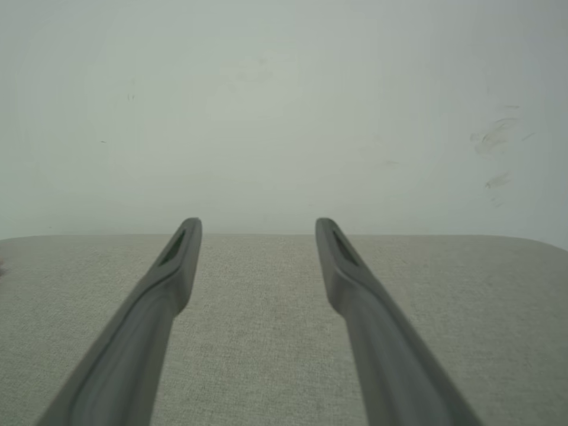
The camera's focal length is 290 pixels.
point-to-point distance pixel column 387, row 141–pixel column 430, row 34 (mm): 192
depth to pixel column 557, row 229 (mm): 629
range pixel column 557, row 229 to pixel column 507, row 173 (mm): 178
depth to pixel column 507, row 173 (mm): 593
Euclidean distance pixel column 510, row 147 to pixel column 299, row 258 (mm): 480
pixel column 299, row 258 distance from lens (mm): 407
